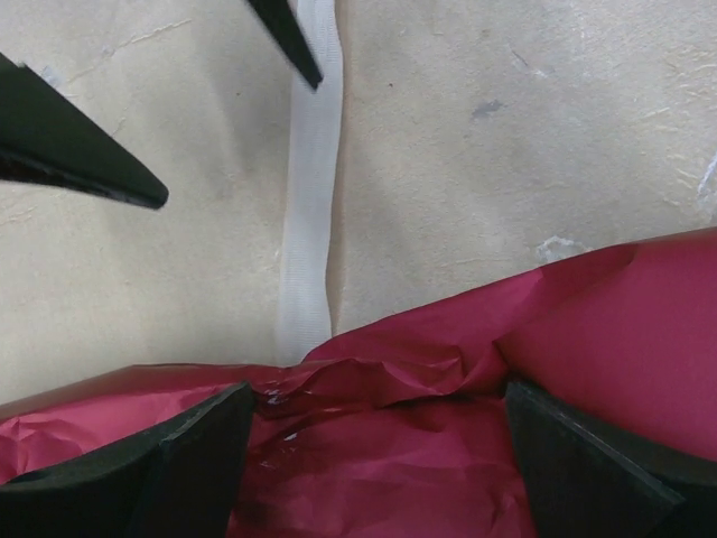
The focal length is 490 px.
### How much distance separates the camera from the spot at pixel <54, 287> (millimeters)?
255 millimeters

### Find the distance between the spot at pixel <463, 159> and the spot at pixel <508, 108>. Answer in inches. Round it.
1 inch

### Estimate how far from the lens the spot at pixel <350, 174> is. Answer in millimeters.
192 millimeters

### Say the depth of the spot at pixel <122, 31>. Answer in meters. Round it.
0.25 meters

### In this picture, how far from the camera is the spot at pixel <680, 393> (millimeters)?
109 millimeters

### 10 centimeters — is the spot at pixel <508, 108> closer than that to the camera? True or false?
false

